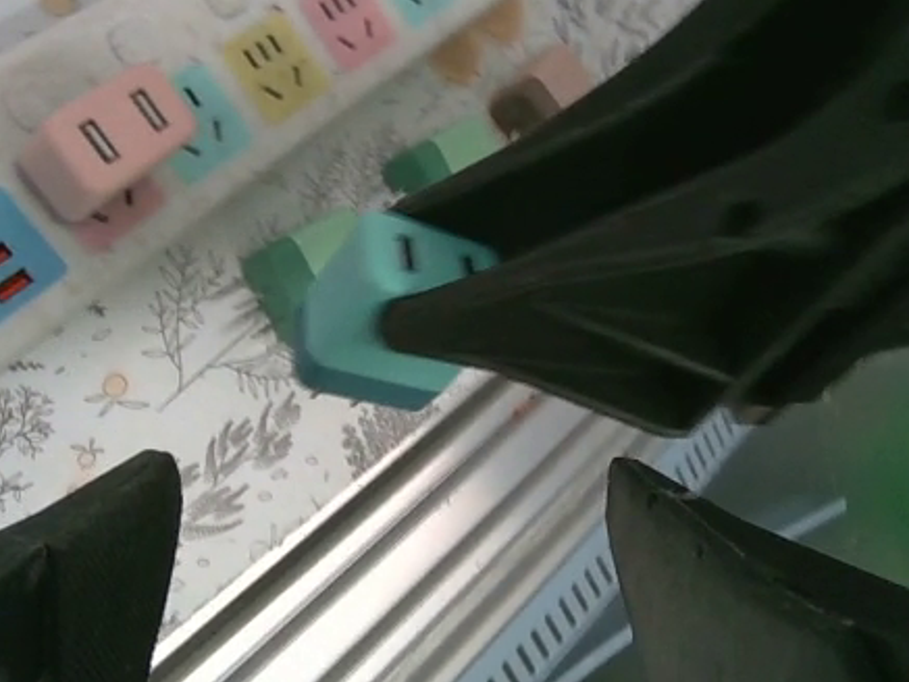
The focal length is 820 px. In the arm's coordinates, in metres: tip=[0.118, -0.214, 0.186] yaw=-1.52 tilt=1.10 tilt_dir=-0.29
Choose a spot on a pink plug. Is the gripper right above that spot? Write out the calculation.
Pink plug: pixel (111, 136)
Where the gripper would land: (130, 470)
Gap right in the image ≈ -0.031 m
Gap up in the image ≈ 0.091 m
Image right, in the arm's axes = (cos(yaw), sin(yaw)) = (cos(-1.52), sin(-1.52)) = (0.051, -0.999)
Image up, in the arm's axes = (-sin(yaw), cos(yaw)) = (0.999, 0.051)
Move = gap right * image right + gap up * image up = -0.031 * (0.051, -0.999) + 0.091 * (0.999, 0.051) = (0.089, 0.036) m
New position = tip + move = (0.118, -0.214) + (0.089, 0.036) = (0.207, -0.178) m
Distance to move = sqrt(0.089^2 + 0.036^2) = 0.096 m
Lined up (within 0.02 m)? 0.096 >= 0.02, so no
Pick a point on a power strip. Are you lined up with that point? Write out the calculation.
Power strip: pixel (277, 23)
Where the gripper would land: (130, 470)
Gap right in the image ≈ 0.037 m
Gap up in the image ≈ 0.167 m
Image right, in the arm's axes = (cos(yaw), sin(yaw)) = (cos(-1.52), sin(-1.52)) = (0.051, -0.999)
Image up, in the arm's axes = (-sin(yaw), cos(yaw)) = (0.999, 0.051)
Move = gap right * image right + gap up * image up = 0.037 * (0.051, -0.999) + 0.167 * (0.999, 0.051) = (0.169, -0.028) m
New position = tip + move = (0.118, -0.214) + (0.169, -0.028) = (0.287, -0.242) m
Distance to move = sqrt(0.169^2 + (-0.028)^2) = 0.171 m
Lined up (within 0.02 m)? 0.171 >= 0.02, so no
